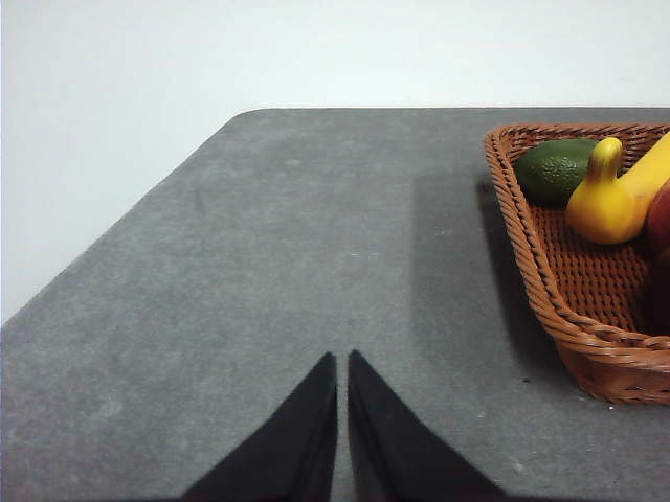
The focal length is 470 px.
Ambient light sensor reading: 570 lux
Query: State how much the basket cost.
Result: I can't tell the basket's price from a photo.
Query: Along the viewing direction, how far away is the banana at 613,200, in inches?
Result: approx. 12.0 inches
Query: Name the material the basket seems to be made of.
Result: Woven brown wicker
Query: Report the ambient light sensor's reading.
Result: The ambient light sensor reads 570 lux.
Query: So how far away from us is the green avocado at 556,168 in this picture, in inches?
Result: approx. 15.0 inches
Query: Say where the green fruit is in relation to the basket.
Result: The green fruit is in the basket.
